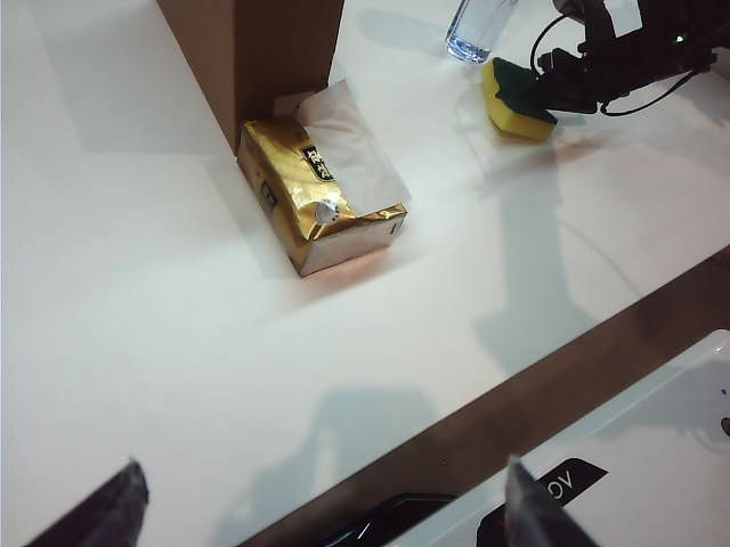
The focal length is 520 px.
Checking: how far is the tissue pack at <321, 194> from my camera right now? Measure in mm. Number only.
433
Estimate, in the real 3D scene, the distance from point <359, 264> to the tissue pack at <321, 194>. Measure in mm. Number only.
84
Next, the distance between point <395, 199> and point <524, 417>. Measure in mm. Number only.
226
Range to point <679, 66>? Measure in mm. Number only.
493
